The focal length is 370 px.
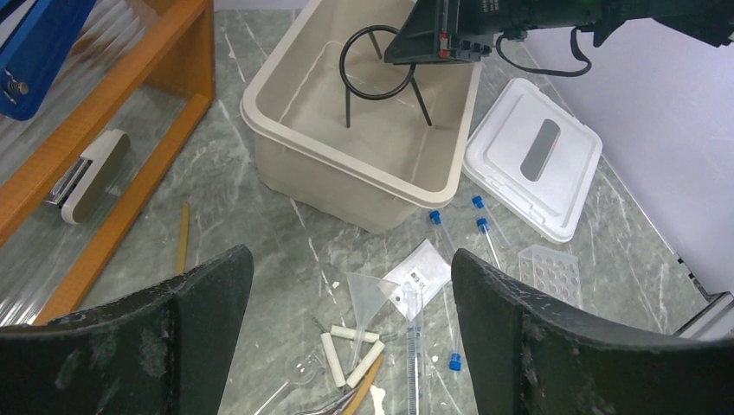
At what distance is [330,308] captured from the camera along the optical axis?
0.41m

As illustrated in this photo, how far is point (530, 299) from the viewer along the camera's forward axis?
93mm

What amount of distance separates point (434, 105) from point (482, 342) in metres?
0.48

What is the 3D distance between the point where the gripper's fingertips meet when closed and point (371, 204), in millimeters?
240

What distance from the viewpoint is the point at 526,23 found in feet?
0.98

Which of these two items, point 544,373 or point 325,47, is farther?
point 325,47

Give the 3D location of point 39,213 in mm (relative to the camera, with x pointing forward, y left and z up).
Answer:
(360, 318, -3)

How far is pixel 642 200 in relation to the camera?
719mm

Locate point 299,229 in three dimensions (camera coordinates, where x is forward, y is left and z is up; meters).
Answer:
(0.445, 0.079, -0.023)

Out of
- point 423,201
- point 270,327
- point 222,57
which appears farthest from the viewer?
point 222,57

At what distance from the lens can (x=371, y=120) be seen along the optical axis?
554mm

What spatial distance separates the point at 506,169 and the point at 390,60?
28.5 centimetres

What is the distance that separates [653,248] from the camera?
636 mm

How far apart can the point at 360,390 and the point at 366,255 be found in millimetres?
151

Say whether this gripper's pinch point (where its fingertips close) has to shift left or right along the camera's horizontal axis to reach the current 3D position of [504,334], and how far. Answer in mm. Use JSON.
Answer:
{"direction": "right", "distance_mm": 40}

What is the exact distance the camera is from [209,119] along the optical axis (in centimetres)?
47.2

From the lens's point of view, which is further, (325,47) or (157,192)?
(325,47)

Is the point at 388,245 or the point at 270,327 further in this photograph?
the point at 388,245

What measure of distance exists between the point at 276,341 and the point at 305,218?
145mm

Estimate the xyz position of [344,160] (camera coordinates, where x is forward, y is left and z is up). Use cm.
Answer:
(32.9, 1.9, 4.3)

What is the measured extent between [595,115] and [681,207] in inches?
9.10

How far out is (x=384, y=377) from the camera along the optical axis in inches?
15.80

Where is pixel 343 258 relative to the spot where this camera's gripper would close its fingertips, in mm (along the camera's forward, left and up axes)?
(297, 21, -41)

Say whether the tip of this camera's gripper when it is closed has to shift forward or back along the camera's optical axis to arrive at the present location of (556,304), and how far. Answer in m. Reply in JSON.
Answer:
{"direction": "back", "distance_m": 0.060}

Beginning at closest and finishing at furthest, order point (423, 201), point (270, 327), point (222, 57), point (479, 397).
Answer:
point (479, 397) < point (423, 201) < point (270, 327) < point (222, 57)

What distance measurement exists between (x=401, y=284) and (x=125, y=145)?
0.34 m

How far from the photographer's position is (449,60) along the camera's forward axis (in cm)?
34.7
